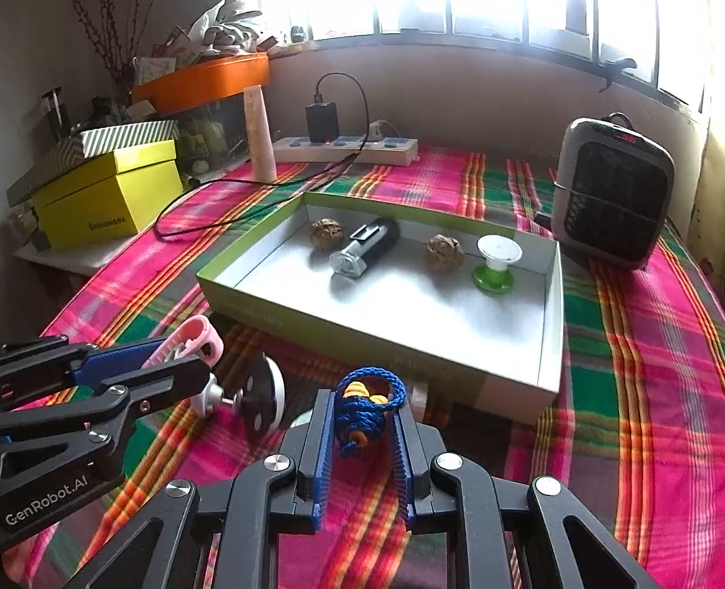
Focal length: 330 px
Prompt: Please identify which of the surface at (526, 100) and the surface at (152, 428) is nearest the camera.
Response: The surface at (152, 428)

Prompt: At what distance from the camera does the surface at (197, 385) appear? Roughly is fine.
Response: Roughly 5 inches

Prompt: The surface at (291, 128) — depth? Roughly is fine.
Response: Roughly 25 inches

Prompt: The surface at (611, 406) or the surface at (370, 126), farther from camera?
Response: The surface at (370, 126)

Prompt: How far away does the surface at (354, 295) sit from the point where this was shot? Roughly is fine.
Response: Roughly 9 inches

